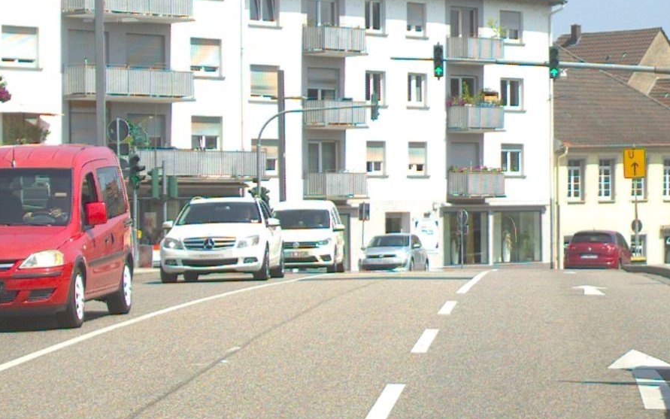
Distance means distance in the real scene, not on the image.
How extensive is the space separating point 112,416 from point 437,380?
3086 millimetres

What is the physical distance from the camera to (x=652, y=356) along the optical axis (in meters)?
19.5

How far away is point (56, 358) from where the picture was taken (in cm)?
1968

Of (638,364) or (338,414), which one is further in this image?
(638,364)

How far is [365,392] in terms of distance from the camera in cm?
1630

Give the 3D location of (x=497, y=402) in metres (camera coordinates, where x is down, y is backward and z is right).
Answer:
(1.18, -15.83, 1.00)

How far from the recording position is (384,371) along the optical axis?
58.9 feet

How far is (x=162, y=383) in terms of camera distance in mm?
17170

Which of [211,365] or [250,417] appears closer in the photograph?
[250,417]

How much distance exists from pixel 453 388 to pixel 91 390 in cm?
234

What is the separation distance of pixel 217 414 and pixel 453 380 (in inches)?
108

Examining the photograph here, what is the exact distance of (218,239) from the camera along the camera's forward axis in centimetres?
4292

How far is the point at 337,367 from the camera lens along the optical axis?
18.3 metres

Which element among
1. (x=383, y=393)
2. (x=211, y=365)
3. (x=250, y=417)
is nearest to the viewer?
(x=250, y=417)

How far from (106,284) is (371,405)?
9050 mm

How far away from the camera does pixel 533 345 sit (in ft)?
68.2

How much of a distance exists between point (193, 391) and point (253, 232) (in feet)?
86.5

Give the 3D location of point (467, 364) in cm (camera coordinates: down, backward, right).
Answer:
(112, -1872, 96)

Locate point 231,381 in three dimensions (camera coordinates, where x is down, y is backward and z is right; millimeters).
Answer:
(1134, -17191, -689)

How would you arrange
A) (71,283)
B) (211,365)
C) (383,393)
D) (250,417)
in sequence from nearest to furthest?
1. (250,417)
2. (383,393)
3. (211,365)
4. (71,283)

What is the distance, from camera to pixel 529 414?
1511 centimetres

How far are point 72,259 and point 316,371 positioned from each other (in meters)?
6.56
